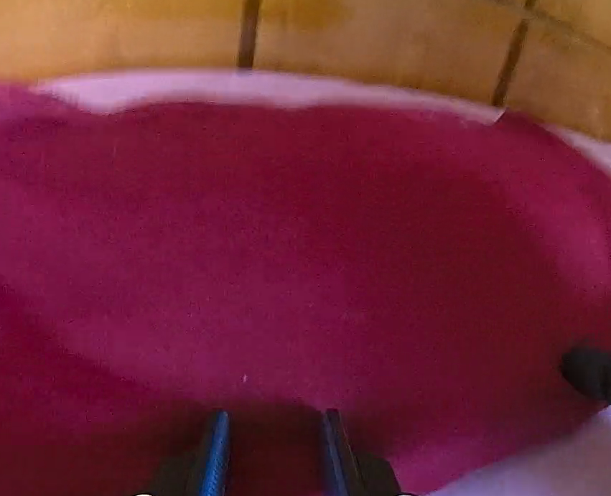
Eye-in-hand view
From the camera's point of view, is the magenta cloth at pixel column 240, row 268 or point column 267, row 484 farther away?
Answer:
The magenta cloth at pixel column 240, row 268
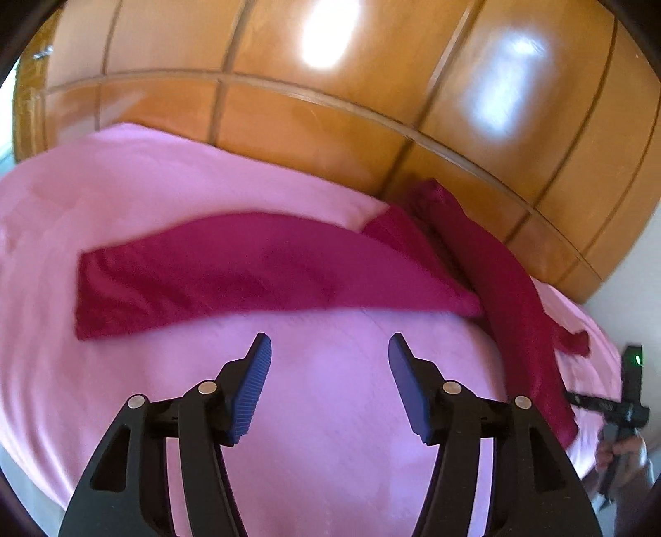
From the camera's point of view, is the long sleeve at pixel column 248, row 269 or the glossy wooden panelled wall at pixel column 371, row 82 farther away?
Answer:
The glossy wooden panelled wall
